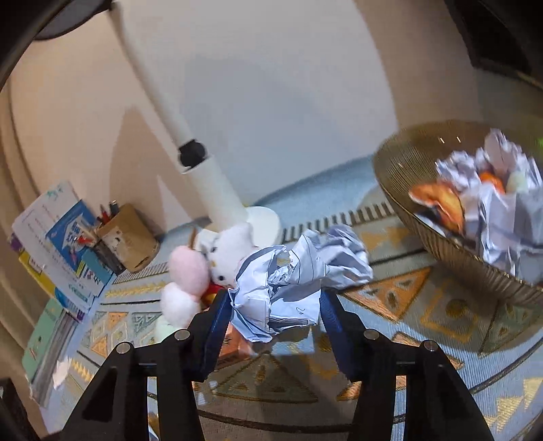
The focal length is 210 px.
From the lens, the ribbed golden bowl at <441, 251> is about 8.6 cm away.
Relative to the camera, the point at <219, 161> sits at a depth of 29.5 cm.
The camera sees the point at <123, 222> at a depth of 31.5 cm.
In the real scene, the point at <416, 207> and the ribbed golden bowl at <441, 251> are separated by 8.2 cm, point to point.
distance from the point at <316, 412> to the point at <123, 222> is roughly 39.9 cm
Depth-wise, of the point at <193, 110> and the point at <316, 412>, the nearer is the point at <316, 412>.
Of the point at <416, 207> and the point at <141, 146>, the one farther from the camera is the point at <141, 146>.
